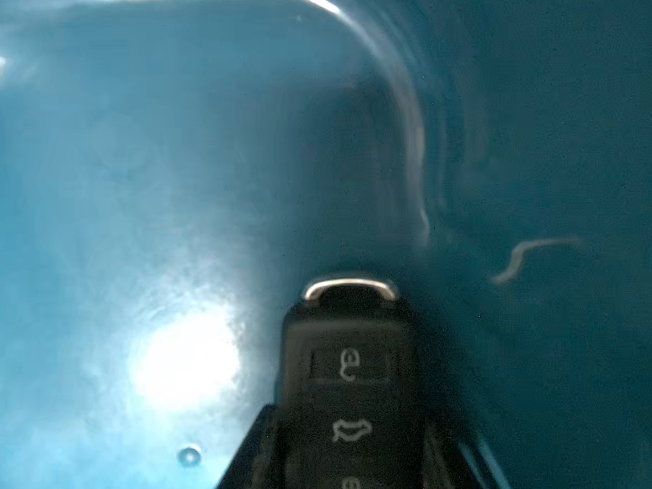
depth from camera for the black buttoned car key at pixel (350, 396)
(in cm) It's about 7.9 cm away.
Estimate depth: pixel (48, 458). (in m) Depth: 0.114 m.
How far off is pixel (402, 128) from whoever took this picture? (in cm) 8.4 cm or so.
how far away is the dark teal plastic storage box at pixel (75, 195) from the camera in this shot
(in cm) I'd estimate 9.1 cm.
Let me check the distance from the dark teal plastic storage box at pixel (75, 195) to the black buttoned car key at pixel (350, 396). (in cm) About 7.6 cm apart.
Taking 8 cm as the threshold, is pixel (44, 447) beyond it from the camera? Yes.
